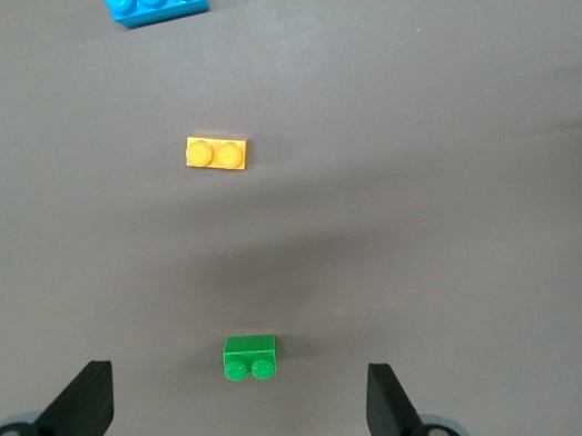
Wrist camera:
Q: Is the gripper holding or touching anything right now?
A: No, nothing is between its fingers.
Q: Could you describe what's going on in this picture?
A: A few toy building bricks lie spread out on a plain grey surface: a green one near the bottom, a yellow one above it, and a blue one partly cut off at the top edge. Two black gripper fingers poke in from the bottom corners, and soft shadows fall across the surface.
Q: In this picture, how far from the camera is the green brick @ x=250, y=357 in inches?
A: 20
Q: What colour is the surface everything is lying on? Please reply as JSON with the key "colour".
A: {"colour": "grey"}
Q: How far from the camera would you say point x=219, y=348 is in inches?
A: 22
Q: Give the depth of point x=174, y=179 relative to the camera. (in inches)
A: 20
